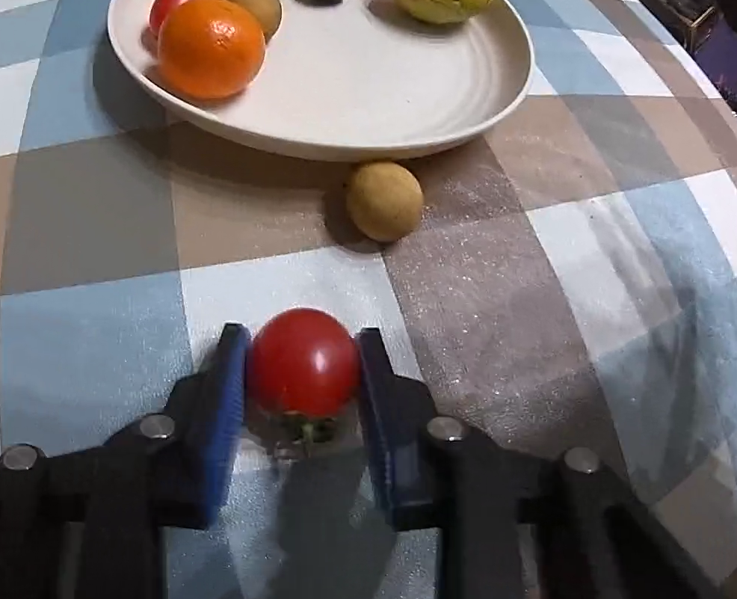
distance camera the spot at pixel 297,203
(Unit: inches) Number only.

6.2

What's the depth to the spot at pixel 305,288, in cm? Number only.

14.5

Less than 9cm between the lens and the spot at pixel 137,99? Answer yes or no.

No

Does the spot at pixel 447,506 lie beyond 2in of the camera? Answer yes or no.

Yes

